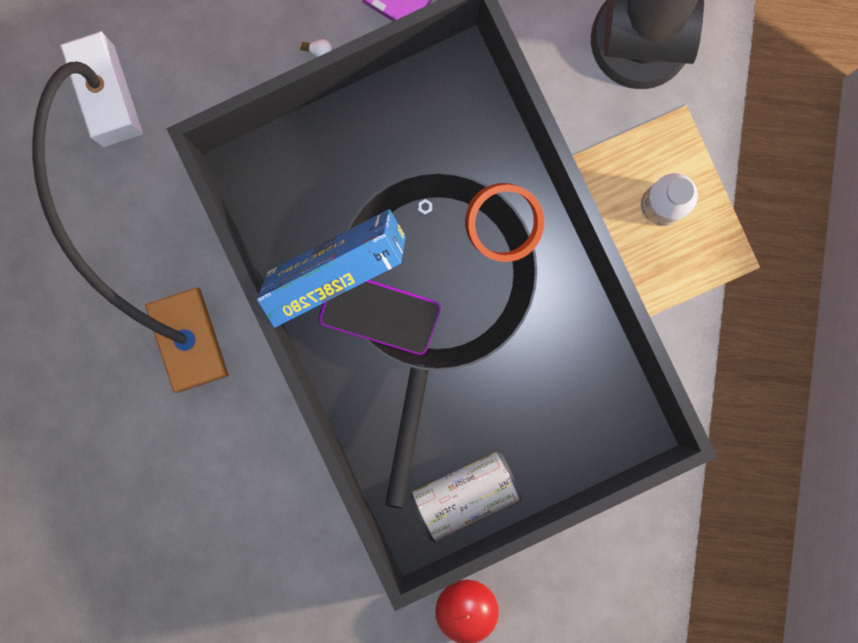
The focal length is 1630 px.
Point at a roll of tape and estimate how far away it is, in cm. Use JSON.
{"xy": [532, 237], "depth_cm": 193.7}
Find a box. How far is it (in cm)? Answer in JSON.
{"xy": [332, 268], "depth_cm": 179.8}
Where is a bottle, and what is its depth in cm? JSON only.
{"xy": [669, 199], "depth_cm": 185.6}
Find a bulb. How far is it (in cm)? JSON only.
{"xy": [317, 47], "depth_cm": 198.6}
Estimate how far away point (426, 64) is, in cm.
200.6
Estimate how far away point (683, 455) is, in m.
1.867
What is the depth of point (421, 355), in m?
1.973
